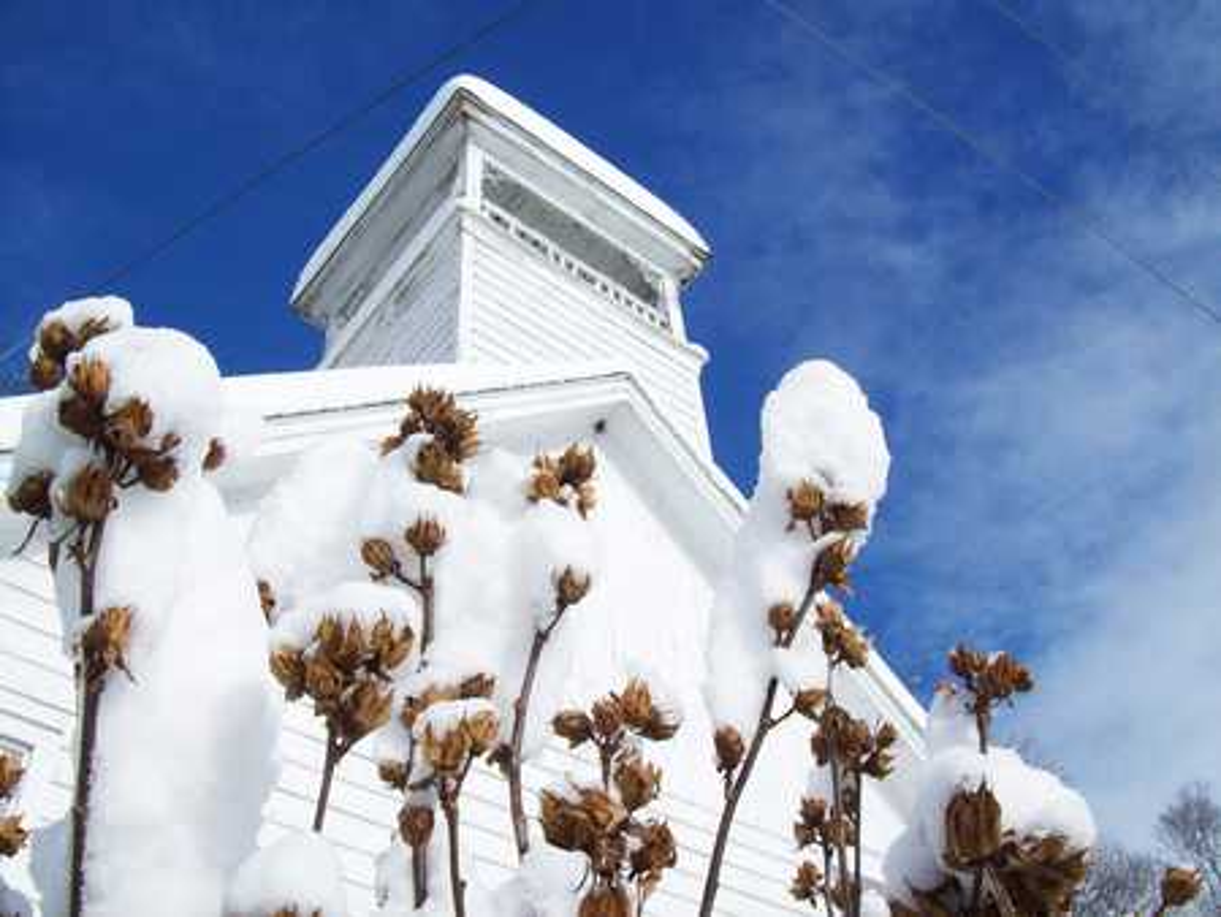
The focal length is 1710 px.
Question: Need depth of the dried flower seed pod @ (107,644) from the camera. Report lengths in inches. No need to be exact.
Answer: 28 inches

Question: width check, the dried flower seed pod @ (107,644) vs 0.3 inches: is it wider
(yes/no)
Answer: yes

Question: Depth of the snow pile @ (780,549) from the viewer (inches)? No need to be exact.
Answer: 31 inches

